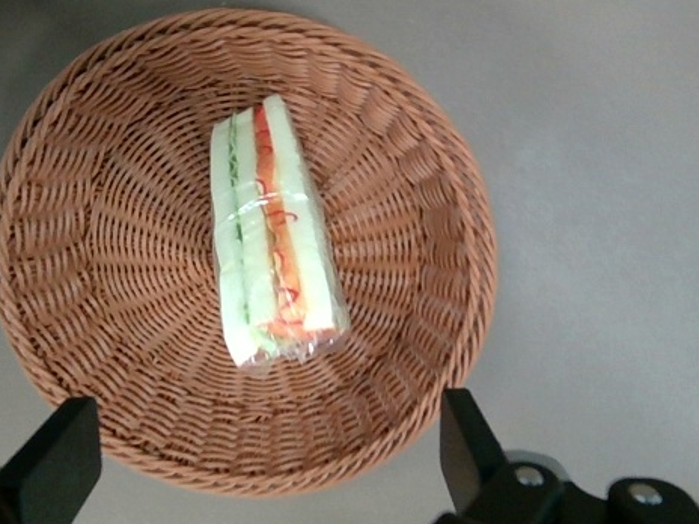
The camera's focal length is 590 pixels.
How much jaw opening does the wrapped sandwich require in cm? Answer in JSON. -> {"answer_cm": 5.7}
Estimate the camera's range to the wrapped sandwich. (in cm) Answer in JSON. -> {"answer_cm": 26.6}
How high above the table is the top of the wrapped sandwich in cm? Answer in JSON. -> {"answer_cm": 13.4}
